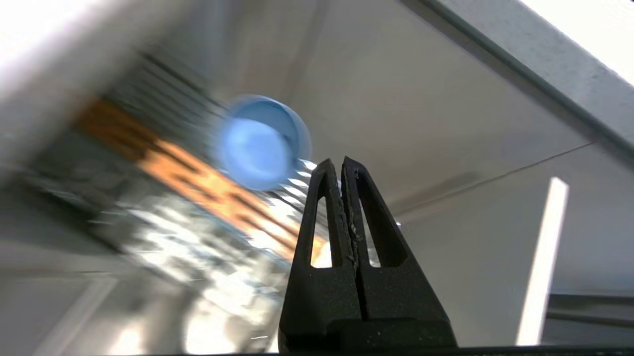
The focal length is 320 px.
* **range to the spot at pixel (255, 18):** 39.5 centimeters
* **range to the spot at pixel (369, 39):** 35.5 centimeters
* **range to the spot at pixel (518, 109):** 34.8 centimeters
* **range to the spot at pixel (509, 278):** 26.2 centimeters
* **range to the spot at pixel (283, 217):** 44.0 centimeters
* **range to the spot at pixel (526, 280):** 24.2 centimeters
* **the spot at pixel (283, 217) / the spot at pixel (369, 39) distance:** 24.8 centimeters
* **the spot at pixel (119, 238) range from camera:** 44.3 centimeters
